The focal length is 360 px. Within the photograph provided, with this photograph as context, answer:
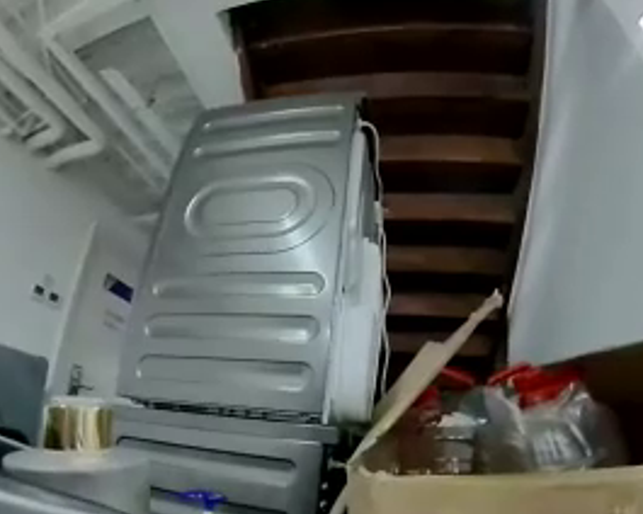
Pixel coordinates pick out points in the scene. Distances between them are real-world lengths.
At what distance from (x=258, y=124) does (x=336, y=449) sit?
2.680 ft

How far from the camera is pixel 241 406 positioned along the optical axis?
0.622m

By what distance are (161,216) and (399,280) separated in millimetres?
1404

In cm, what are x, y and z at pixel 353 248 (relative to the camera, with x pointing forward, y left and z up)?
(82.0, -6.8, 2.0)

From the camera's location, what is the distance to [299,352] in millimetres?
658

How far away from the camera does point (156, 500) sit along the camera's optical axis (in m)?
0.559

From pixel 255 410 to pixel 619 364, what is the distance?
59.1 cm

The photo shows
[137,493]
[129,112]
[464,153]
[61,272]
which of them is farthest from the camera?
[61,272]

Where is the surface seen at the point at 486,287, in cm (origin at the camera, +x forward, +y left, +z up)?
(194.4, -89.9, -12.8)

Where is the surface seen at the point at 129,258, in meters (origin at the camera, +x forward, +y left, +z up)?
(2.709, 1.444, 0.058)

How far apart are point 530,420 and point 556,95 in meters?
1.511

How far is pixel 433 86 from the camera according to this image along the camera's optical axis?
1581 millimetres

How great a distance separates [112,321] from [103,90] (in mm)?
1527

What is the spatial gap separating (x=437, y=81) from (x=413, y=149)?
0.309 metres

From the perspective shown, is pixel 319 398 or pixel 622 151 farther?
pixel 622 151

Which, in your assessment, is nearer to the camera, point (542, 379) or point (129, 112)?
point (542, 379)

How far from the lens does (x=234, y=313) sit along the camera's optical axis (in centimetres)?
72.3

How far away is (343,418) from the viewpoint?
25.43 inches

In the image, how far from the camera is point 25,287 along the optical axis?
1.849 meters

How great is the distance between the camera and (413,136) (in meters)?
1.741

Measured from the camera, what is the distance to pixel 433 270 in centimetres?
188.5

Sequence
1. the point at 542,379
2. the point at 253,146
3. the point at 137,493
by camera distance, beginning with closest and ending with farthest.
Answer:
the point at 137,493 → the point at 542,379 → the point at 253,146

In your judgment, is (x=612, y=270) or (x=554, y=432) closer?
(x=554, y=432)
